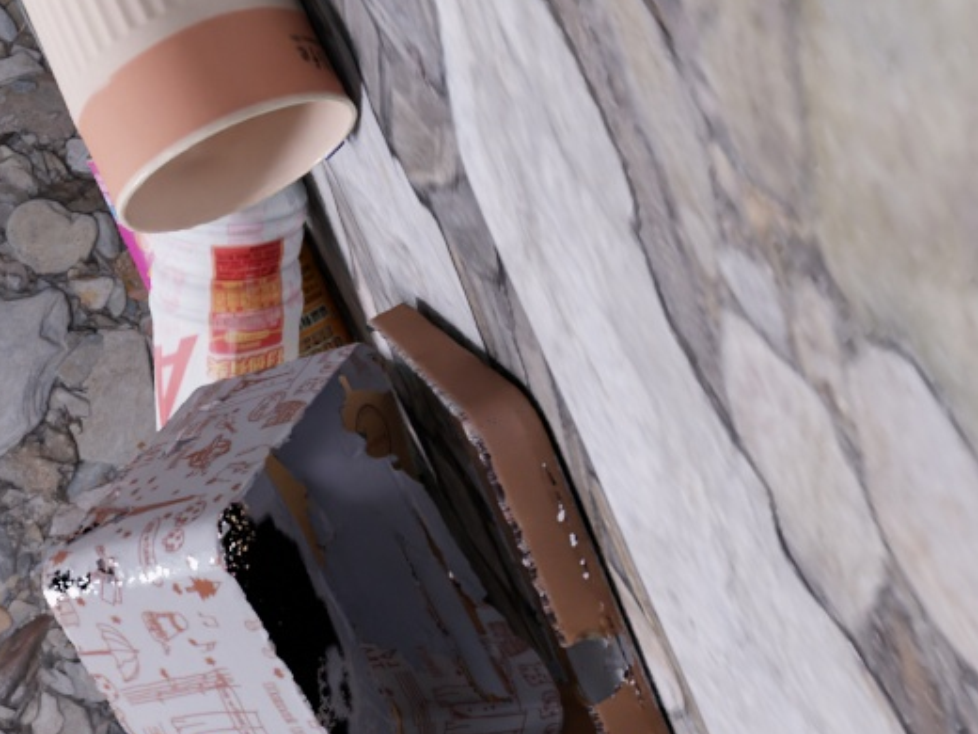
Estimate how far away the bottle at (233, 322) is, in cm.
75.9
